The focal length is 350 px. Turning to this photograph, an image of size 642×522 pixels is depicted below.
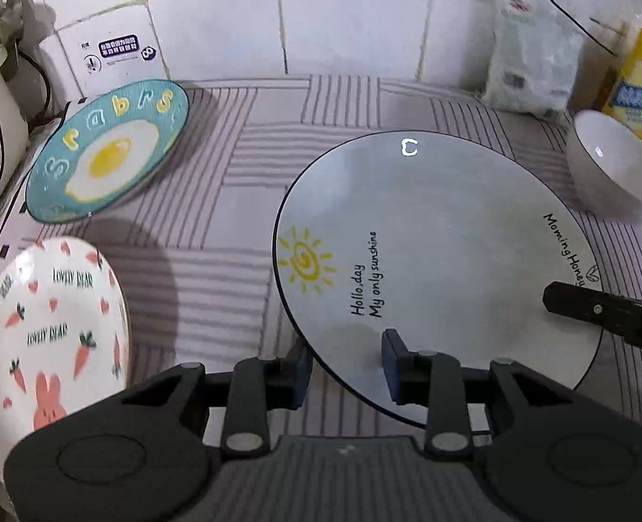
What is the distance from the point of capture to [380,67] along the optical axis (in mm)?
340

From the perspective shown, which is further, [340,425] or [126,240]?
[126,240]

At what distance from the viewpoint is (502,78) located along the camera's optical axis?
28.0 cm

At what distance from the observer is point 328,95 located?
1.070 ft

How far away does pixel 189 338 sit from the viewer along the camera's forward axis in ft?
0.69

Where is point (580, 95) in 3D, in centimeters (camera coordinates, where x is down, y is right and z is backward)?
(-20.5, 31.4, -30.7)

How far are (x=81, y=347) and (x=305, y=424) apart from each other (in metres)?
0.17

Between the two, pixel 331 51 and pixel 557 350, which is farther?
pixel 331 51

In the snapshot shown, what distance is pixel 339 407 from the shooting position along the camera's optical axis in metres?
0.19

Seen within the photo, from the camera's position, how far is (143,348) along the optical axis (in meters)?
0.21

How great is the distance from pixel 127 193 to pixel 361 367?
217 mm

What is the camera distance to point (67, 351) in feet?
0.66

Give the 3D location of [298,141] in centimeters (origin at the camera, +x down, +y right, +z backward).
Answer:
(-10.4, -2.1, -29.3)

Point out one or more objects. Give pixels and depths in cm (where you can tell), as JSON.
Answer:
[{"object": "yellow sun drawing", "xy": [305, 262], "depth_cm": 16.4}, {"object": "white rabbit-and-carrot plate", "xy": [41, 330]}, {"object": "striped grey tablecloth", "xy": [228, 250], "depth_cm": 24.2}, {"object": "teal fried-egg plate", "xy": [105, 156], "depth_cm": 29.8}]

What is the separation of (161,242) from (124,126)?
18.0cm

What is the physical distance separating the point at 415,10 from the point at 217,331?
33.8 cm

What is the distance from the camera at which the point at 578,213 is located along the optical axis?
0.25m

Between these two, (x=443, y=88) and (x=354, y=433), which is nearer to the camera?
(x=354, y=433)
